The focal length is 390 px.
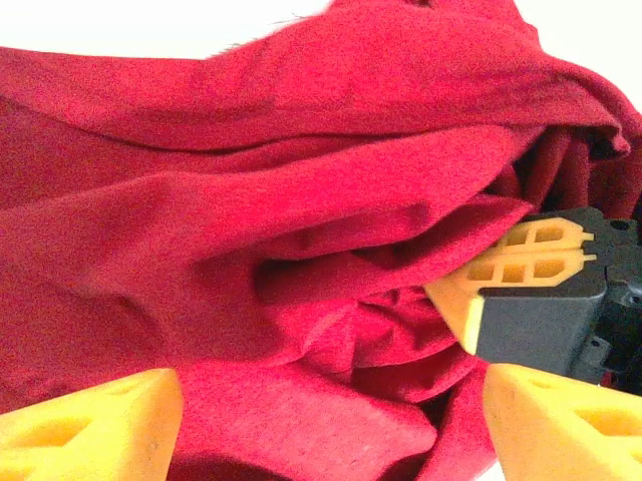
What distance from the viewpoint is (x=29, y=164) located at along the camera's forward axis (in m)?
0.198

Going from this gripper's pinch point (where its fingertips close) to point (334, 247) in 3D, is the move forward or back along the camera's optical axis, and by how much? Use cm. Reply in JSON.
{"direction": "forward", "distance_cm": 6.4}

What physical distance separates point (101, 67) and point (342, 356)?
20.2 centimetres

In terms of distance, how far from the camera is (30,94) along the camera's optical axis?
0.202 meters

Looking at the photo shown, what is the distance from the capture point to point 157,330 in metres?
0.167

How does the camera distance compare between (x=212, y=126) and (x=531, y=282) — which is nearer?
(x=531, y=282)

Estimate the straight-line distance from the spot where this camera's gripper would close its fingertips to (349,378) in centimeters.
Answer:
10.9

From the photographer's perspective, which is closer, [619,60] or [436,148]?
[436,148]

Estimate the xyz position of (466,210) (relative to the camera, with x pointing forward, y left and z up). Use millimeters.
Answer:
(164, -60, 13)

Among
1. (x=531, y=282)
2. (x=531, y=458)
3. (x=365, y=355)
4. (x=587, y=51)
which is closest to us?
(x=531, y=458)

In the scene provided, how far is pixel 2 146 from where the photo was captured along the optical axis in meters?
0.196

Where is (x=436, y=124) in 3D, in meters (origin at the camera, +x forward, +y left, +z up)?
(0.177, -0.051, 0.053)

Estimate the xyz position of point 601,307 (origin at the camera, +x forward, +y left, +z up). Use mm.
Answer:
(127, -91, -22)

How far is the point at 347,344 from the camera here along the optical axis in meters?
0.191

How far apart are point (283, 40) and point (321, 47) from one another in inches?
0.93

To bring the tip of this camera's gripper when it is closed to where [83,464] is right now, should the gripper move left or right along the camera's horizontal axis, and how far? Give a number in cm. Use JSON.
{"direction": "left", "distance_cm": 3.9}

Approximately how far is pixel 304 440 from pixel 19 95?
227 mm

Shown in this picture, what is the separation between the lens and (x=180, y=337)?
16.3 cm

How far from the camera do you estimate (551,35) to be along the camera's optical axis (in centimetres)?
31.4

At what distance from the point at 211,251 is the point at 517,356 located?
4.91 inches

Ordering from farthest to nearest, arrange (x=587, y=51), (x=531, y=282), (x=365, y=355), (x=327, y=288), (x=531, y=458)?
(x=587, y=51) > (x=365, y=355) > (x=327, y=288) > (x=531, y=282) > (x=531, y=458)

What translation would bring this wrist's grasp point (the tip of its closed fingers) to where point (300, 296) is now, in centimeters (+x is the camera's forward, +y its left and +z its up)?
(7.1, 1.2, 1.1)

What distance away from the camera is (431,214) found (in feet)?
0.486

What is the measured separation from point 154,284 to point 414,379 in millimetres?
135

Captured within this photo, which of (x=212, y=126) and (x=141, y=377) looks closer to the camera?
(x=141, y=377)

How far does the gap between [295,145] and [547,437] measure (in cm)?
15.7

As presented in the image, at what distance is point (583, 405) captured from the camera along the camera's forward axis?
0.070 meters
